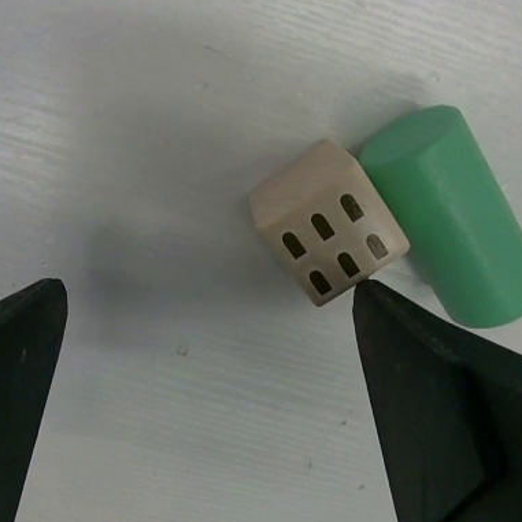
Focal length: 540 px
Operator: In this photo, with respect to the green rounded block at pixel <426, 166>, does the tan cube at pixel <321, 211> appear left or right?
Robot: left
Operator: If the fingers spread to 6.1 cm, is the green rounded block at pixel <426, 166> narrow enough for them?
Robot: Yes.
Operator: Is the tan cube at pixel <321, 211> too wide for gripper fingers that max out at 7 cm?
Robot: No.
